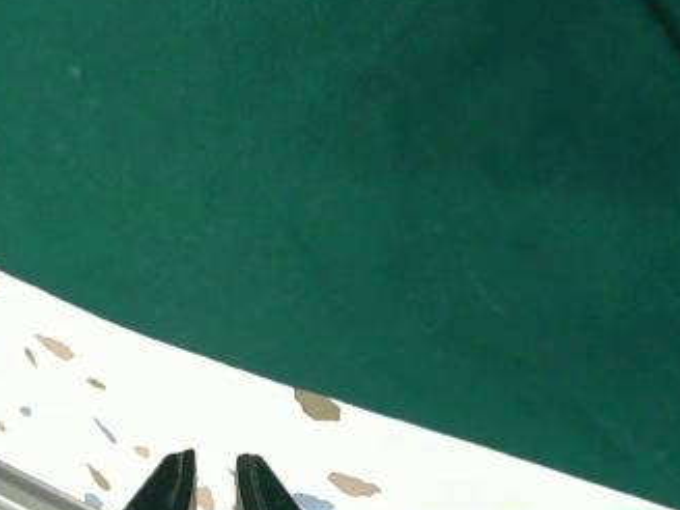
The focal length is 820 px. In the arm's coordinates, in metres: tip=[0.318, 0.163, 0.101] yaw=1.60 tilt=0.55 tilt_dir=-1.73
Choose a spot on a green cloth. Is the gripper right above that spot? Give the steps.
Green cloth: at (475, 146)
Where the gripper would land: (402, 221)
Error right in the picture ≈ 0.014 m
Error up in the picture ≈ 0.026 m
Picture right, in the arm's axes = (cos(yaw), sin(yaw)) = (cos(1.60), sin(1.60)) = (-0.029, 1.000)
Picture up, in the arm's axes = (-sin(yaw), cos(yaw)) = (-1.000, -0.029)
Move = error right × picture right + error up × picture up = 0.014 × (-0.029, 1.000) + 0.026 × (-1.000, -0.029) = (-0.026, 0.013) m
Goal = tip + move = (0.318, 0.163) + (-0.026, 0.013) = (0.292, 0.176) m
Distance to move = √((-0.026)² + 0.013²) = 0.029 m
Lined up (within 0.02 m)? 0.029 ≥ 0.02, so no
